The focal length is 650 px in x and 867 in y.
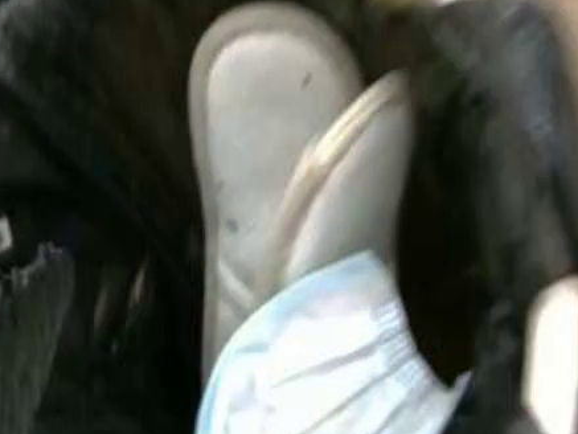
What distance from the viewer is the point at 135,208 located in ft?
1.075

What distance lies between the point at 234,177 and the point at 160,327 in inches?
3.16

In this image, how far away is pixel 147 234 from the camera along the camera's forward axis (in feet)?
1.103

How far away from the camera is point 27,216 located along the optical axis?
29.3 cm

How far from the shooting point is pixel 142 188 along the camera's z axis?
12.84 inches

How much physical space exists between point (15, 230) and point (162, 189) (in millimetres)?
75

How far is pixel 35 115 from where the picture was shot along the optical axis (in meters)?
0.289

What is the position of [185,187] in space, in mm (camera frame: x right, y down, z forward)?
(-53, -12, 334)

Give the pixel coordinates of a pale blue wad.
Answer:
(310, 429)

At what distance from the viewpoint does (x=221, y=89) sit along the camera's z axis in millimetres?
298

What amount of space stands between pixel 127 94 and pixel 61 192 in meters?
0.047

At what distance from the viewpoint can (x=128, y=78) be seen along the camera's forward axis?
0.300 metres

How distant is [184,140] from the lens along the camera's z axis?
1.053 ft

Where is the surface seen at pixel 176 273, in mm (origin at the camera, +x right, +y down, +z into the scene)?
(-61, 23, 352)
